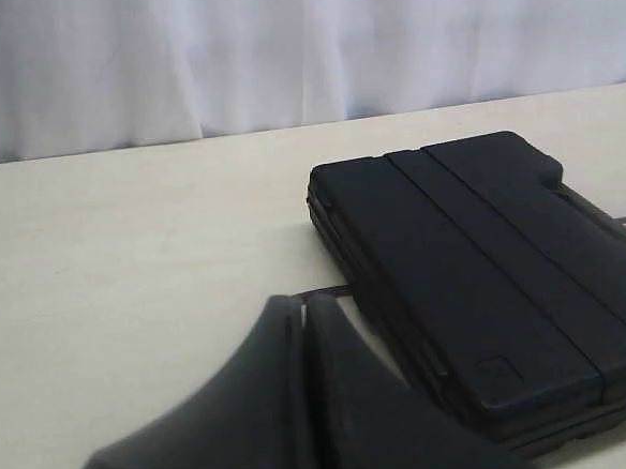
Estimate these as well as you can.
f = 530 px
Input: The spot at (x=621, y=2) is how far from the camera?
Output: About 721 millimetres from the camera.
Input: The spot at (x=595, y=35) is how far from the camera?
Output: About 741 millimetres from the camera.
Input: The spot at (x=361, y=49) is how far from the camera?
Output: About 662 millimetres from the camera.
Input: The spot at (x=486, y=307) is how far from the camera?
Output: About 311 millimetres from the camera.
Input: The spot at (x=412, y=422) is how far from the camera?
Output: About 68 millimetres from the camera.
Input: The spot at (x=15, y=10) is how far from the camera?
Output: About 530 millimetres from the camera.
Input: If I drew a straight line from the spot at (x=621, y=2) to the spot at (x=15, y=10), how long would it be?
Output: I'd say 752 millimetres.
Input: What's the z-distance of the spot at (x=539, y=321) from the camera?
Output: The depth is 300 millimetres.
